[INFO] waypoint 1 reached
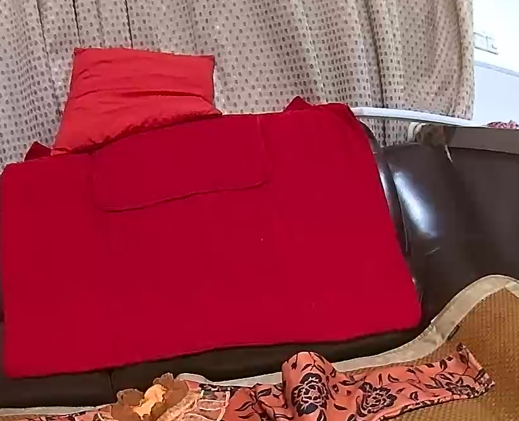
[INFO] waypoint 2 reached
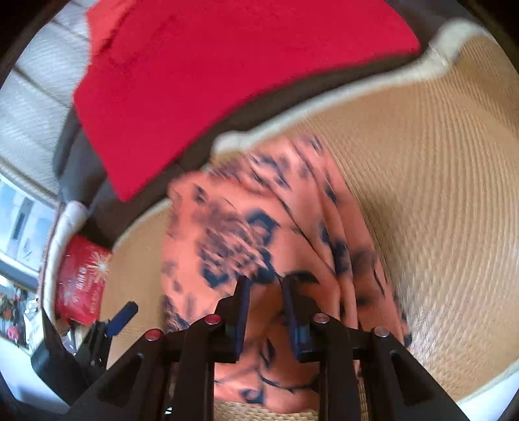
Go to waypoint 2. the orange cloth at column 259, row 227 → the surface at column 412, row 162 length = 19.3 cm
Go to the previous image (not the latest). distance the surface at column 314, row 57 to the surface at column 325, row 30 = 12.6 cm
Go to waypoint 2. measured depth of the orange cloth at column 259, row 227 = 18.4 cm
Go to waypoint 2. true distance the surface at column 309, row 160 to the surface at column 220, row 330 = 17.7 cm
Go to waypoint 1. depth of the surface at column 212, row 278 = 75.2 cm
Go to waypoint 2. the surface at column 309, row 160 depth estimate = 19.5 cm
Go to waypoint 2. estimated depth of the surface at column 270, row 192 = 19.3 cm
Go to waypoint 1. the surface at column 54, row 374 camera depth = 65.2 cm
